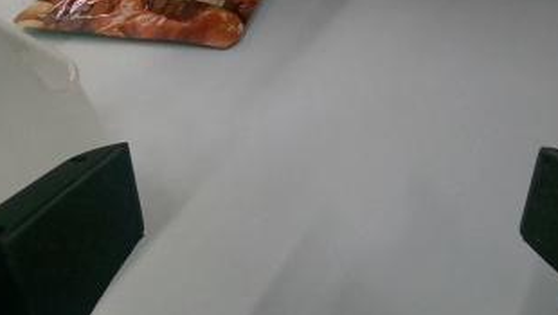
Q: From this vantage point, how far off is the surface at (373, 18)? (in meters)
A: 0.233 m
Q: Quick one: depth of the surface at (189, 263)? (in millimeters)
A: 153 mm
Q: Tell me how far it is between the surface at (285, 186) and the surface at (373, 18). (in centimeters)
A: 12.7 cm
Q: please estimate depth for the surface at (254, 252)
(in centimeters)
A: 15.2 cm
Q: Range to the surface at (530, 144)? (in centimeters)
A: 16.3 cm
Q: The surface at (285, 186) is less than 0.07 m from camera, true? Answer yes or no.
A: no
